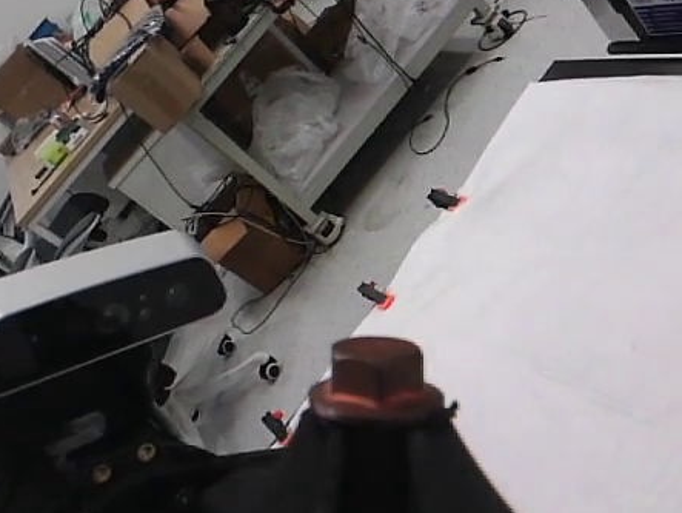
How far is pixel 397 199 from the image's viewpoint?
7.382 feet

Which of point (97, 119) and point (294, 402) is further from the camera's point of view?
point (97, 119)

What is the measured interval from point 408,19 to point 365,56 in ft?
0.633

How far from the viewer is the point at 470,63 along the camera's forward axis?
2.420 metres

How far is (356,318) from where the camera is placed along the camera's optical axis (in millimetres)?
2050

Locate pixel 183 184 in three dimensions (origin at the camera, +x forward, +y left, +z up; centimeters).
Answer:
(258.8, 53.4, 24.7)

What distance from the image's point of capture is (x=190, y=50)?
210.5 cm

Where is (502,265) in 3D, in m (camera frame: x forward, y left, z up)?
(0.674, -0.146, -0.008)

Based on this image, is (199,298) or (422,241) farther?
(422,241)

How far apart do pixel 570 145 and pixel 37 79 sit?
3.131 meters

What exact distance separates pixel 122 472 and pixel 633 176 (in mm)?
536

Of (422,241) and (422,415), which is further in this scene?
(422,241)

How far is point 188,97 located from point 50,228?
37.95 inches

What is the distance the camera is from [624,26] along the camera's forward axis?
753mm

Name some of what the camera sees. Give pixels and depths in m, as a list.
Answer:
- copper bolt (376,381): 0.105 m

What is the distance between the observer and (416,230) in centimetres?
207.8

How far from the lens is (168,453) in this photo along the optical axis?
202mm

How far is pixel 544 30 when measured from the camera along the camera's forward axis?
7.235ft
